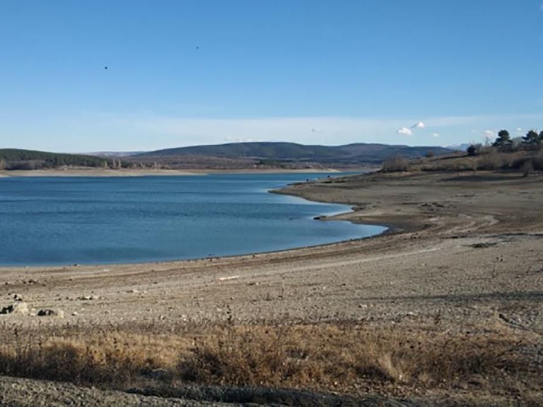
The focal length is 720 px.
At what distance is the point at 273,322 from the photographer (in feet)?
33.8

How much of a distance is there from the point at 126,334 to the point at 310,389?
128 inches

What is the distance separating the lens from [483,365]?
23.4ft

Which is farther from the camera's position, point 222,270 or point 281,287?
point 222,270

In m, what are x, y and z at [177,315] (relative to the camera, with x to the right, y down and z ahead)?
(-1.56, 1.86, 11.99)

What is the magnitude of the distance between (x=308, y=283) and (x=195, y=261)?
8.66 m

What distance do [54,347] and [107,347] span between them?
1.77ft

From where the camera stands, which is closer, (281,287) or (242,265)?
(281,287)

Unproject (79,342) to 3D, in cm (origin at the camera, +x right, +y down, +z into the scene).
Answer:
(-215, 155, 800)

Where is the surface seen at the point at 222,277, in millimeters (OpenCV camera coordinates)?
(-1282, 1939, 18820)

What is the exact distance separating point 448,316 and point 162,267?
13327 millimetres

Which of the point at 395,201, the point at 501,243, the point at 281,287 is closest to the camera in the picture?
the point at 281,287

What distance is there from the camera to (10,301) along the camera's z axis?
50.2 feet

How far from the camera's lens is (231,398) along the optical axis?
613cm

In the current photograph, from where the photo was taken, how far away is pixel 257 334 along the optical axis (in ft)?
27.0

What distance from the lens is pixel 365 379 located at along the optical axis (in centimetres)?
675

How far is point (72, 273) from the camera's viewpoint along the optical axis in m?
21.5

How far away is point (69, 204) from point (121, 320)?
5369cm

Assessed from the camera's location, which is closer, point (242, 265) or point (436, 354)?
point (436, 354)

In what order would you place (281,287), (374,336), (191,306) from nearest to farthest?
(374,336)
(191,306)
(281,287)

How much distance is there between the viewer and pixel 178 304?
13777 millimetres

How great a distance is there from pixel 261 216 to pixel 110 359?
38.9m

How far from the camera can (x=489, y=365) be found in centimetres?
712
